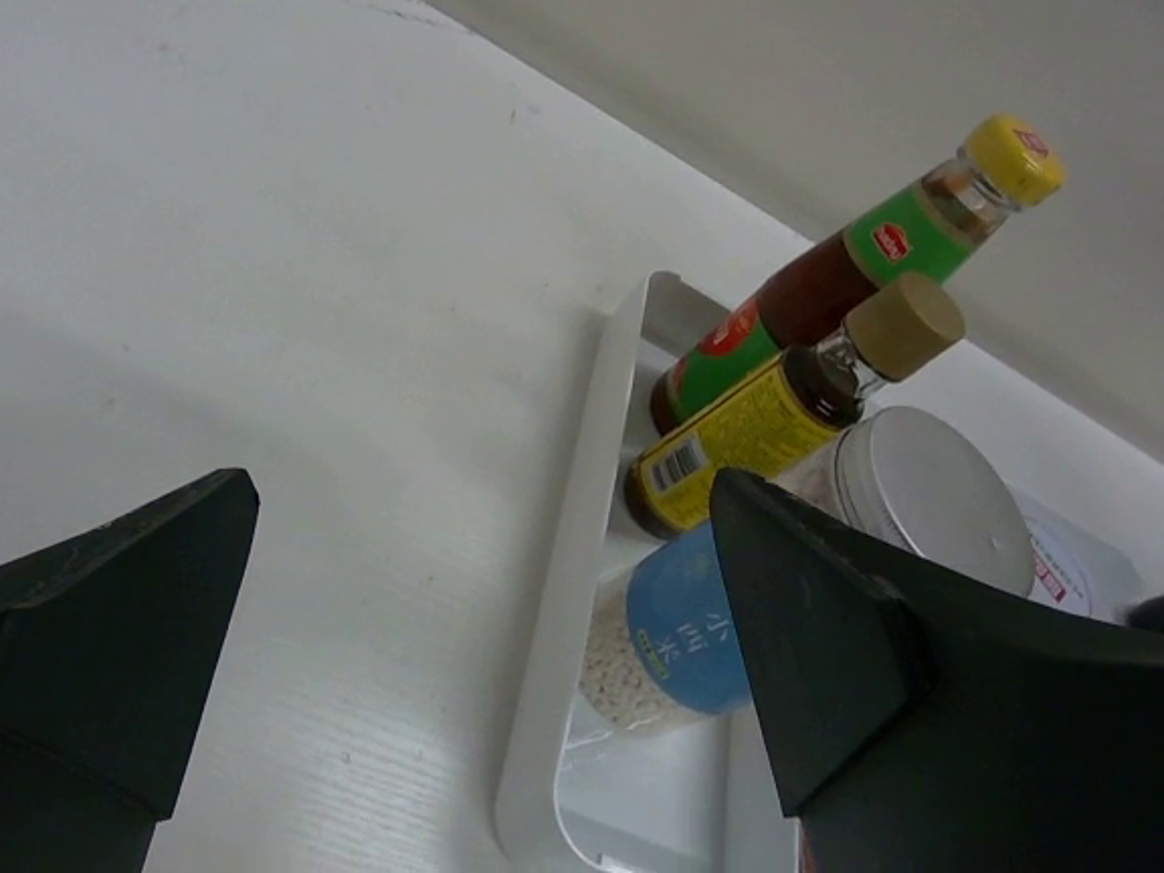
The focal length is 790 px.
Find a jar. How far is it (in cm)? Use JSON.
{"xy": [661, 659], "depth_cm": 25.6}
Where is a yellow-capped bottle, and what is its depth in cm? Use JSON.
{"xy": [930, 225], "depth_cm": 27.7}
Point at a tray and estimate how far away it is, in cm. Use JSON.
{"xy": [684, 801], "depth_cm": 28.8}
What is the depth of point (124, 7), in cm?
38.4
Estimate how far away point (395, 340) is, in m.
0.35
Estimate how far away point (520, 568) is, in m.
0.31
